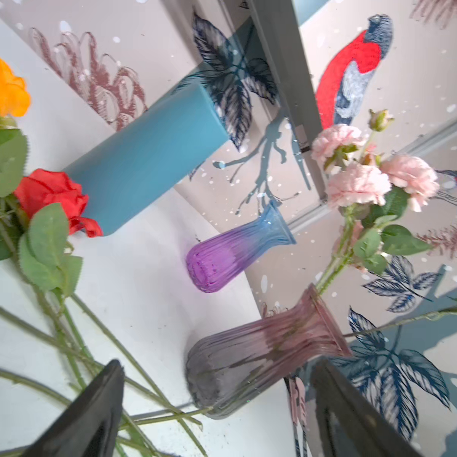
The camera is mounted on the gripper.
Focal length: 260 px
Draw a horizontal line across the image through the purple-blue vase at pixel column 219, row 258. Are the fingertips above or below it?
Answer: In the image, the fingertips are below the purple-blue vase at pixel column 219, row 258.
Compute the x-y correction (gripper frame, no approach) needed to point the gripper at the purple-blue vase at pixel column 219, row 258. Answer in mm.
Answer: The gripper should go 11 millimeters right and 211 millimeters down.
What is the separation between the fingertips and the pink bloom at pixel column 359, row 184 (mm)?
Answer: My estimate: 298 millimeters.
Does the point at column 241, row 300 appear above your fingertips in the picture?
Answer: Yes.
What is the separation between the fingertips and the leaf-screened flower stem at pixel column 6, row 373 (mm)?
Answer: My estimate: 186 millimeters.
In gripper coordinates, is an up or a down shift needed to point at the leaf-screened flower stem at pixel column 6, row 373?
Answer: The gripper should go down.
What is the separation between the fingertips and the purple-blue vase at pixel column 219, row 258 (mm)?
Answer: My estimate: 438 millimeters.
